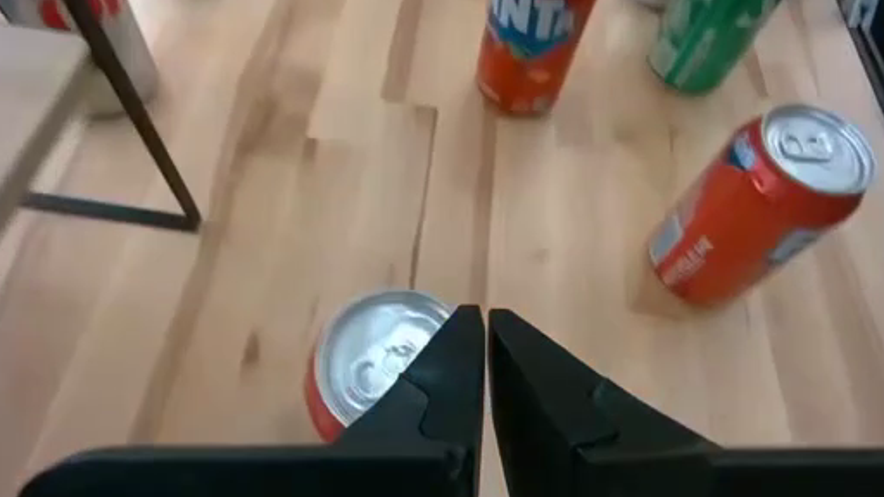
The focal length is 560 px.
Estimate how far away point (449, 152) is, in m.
0.390
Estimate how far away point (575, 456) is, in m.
0.059
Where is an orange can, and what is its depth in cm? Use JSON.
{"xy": [781, 187], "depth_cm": 25.4}
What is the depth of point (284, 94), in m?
0.402
